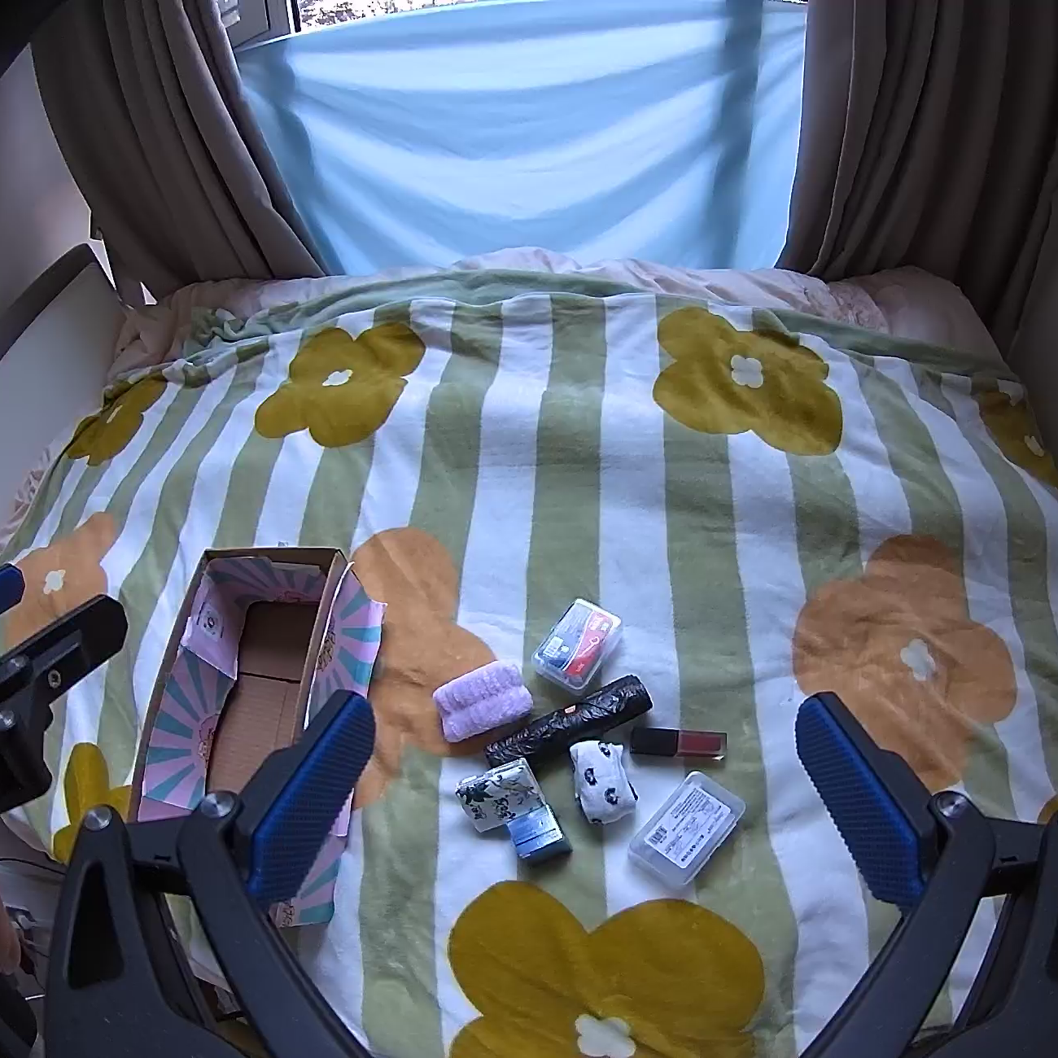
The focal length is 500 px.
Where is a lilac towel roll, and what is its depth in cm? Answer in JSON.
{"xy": [483, 701], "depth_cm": 39.3}
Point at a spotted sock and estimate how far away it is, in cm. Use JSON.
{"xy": [603, 782], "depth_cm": 36.1}
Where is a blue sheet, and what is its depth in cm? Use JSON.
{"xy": [518, 139], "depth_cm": 72.8}
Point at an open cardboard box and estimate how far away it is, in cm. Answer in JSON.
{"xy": [261, 692], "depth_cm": 41.3}
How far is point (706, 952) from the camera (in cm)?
27.8
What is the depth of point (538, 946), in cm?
29.3
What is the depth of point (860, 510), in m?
0.477
